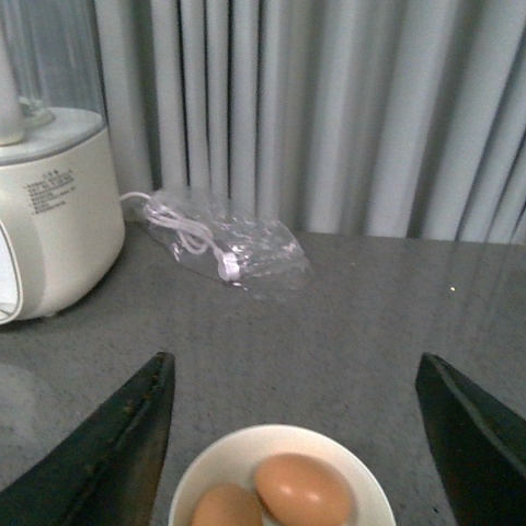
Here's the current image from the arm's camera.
**Which way, right or left, must a person slide the white bowl @ (232, 459) in this image to put it in line with the gripper?**
Right.

**Which direction, right or left, takes the gripper farther from the egg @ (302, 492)?**
Left.

**Picture the gripper moving 4.1 cm forward the way it points: would its fingertips end up short of the egg?**
Yes.

